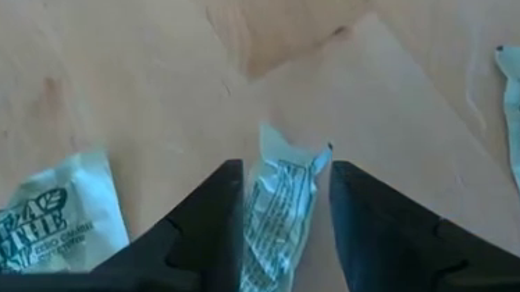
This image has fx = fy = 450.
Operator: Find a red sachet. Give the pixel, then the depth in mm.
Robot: No red sachet visible
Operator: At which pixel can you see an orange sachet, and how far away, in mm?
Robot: Not in this picture
